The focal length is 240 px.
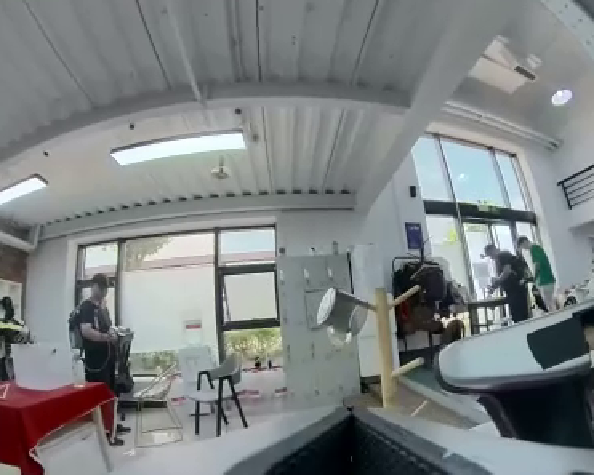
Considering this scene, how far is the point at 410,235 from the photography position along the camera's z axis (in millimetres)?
3615

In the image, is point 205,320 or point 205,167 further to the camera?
point 205,320

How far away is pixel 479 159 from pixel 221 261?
230.29 inches

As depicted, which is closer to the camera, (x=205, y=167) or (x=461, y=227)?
(x=205, y=167)

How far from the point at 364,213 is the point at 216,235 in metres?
2.302

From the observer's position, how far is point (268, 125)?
2.415 m

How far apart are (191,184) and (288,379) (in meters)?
2.790

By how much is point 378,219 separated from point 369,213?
182 mm

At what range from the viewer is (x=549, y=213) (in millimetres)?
3928

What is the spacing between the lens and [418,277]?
108.60 inches

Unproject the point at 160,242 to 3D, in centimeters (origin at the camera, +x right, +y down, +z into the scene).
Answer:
(-217.9, 1.5, 379.5)

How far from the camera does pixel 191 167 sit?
9.590 feet

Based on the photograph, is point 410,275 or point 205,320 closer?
point 410,275

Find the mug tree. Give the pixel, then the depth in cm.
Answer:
[385,341], 29.1 cm

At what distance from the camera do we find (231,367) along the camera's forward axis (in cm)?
211.3

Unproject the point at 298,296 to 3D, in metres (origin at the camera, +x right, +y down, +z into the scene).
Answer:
(0.008, 0.698, 2.831)

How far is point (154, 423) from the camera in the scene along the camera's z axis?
2132 millimetres

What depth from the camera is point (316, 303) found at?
2803 mm
